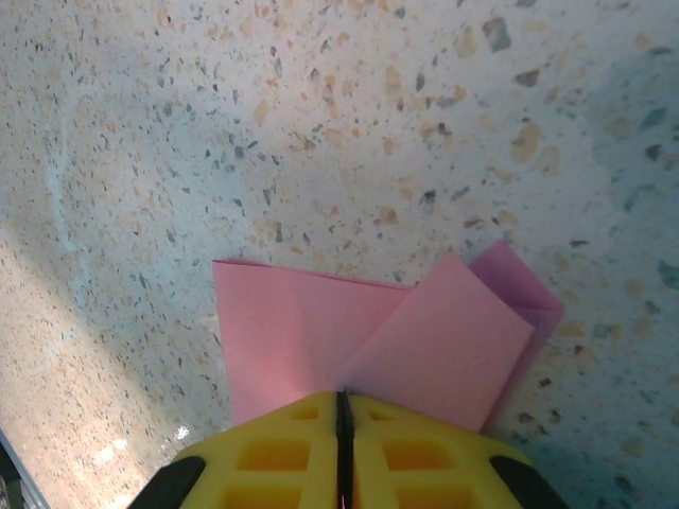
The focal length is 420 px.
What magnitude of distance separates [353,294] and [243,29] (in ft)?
0.195

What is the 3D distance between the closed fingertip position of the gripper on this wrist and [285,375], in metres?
0.018

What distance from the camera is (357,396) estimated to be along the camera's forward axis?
0.283 feet

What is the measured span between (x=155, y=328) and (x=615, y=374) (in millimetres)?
130

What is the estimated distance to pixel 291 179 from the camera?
8.7 cm

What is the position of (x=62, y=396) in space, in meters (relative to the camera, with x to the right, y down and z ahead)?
(-0.151, 0.074, 0.222)

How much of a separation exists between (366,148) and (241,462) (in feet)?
0.185

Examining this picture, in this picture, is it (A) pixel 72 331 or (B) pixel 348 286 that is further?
(A) pixel 72 331

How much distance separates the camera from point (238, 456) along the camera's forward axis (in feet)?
0.211

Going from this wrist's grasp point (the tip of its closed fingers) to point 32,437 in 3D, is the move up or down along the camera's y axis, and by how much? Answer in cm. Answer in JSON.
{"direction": "down", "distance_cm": 8.9}

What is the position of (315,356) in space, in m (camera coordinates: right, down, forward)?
(-0.006, 0.022, 0.093)

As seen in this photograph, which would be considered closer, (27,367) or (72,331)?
(72,331)

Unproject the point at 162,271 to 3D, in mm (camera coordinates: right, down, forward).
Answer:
(-55, 4, 128)

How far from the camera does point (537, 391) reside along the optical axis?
0.217 feet

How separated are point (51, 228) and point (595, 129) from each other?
0.198m

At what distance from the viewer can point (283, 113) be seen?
3.32 inches

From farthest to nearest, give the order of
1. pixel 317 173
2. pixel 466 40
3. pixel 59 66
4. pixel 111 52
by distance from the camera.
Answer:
pixel 59 66
pixel 111 52
pixel 317 173
pixel 466 40

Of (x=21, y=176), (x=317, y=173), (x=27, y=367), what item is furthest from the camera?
(x=27, y=367)

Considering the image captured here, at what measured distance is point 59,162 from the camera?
0.155 meters

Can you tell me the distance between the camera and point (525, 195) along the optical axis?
0.061 meters

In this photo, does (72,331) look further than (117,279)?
Yes

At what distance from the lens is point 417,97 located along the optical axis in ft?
0.219

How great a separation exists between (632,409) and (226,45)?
100 mm

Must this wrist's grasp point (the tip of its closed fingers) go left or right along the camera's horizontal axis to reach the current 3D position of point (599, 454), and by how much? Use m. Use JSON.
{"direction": "right", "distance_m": 0.038}

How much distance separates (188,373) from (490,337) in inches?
3.99

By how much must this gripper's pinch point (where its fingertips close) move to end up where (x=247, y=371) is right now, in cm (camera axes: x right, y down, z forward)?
(-2.6, -0.5, 1.7)

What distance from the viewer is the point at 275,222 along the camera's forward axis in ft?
0.305
